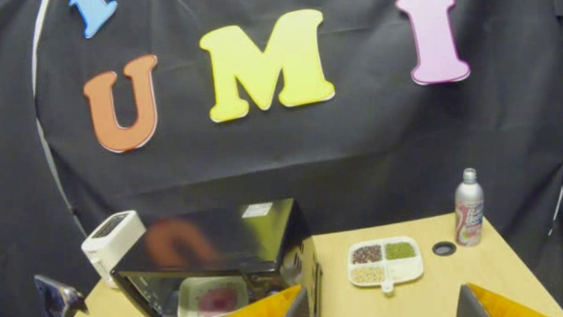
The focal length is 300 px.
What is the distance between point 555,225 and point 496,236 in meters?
0.381

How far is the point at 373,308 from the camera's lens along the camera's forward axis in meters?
0.444

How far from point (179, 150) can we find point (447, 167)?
2.491 ft

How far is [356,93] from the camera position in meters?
0.699

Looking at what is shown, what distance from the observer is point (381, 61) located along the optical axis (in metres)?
0.662

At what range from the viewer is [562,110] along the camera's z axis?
1.734ft

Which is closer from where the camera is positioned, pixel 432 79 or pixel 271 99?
pixel 432 79

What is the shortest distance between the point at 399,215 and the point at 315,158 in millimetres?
296

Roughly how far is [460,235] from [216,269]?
48.8 centimetres

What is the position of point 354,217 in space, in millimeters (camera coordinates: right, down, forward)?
(198, 186, 788)

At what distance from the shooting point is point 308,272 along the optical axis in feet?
1.558

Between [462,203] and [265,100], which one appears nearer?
[462,203]

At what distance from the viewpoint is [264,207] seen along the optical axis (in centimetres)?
55.8

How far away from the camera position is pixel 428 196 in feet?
2.354

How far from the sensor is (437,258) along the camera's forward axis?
0.512 metres

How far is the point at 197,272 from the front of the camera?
400 mm

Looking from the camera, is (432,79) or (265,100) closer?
(432,79)

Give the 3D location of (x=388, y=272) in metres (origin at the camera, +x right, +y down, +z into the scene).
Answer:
(0.198, 0.254, 0.509)

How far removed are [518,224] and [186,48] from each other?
116.8 centimetres

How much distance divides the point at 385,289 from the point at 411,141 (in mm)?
425

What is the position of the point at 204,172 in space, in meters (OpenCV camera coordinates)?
(-0.230, 0.043, 0.847)
